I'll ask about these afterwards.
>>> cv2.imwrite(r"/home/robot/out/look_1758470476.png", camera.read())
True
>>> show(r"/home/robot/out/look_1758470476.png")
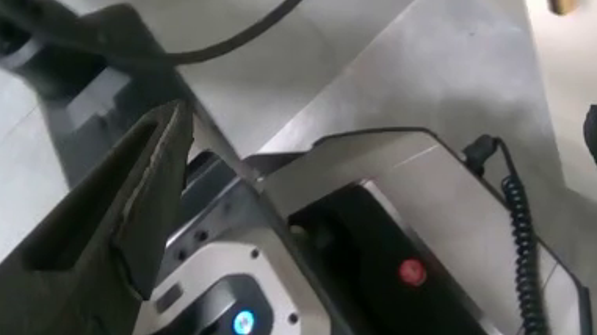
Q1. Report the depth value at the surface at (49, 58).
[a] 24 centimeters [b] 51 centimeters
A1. [b]

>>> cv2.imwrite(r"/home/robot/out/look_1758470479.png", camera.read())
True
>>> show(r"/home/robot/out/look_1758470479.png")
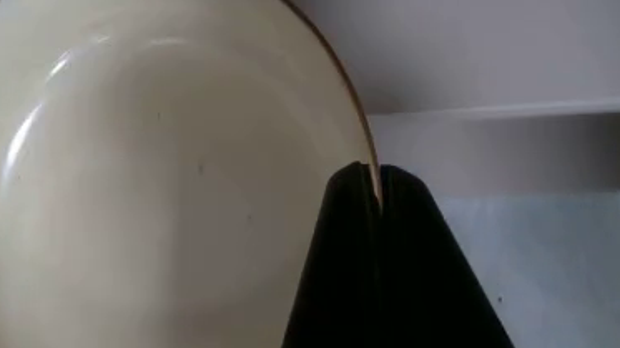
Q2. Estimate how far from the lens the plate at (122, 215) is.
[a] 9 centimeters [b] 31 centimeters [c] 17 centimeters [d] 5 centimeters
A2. [c]

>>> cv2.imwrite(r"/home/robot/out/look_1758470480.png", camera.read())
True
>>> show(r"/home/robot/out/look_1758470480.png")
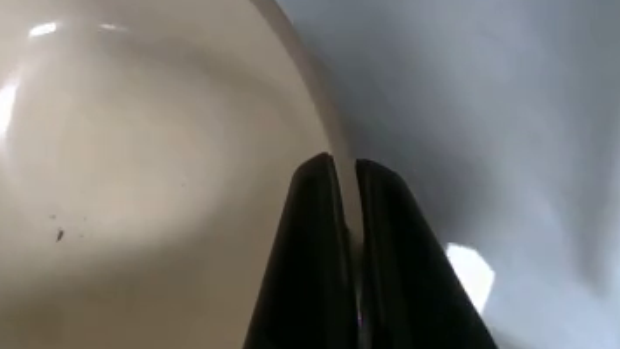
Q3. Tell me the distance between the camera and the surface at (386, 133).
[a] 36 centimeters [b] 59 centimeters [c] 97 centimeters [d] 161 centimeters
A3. [b]

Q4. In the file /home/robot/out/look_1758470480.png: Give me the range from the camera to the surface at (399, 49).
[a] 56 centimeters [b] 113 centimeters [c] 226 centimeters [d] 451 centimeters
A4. [a]

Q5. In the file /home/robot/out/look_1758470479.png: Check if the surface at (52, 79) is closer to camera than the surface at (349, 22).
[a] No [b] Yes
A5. [b]

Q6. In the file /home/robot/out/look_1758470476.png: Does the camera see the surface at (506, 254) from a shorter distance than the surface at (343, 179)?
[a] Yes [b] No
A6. [a]

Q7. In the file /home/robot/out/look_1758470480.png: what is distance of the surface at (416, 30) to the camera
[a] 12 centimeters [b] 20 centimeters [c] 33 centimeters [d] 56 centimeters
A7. [d]

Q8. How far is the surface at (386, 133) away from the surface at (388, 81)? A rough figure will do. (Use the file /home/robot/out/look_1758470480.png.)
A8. 5 centimeters

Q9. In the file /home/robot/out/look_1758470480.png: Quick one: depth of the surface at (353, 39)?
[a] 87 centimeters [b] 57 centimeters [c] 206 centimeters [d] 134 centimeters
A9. [b]

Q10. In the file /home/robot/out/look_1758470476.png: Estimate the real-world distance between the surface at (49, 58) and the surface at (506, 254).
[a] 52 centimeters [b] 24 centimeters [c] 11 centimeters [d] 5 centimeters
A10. [a]

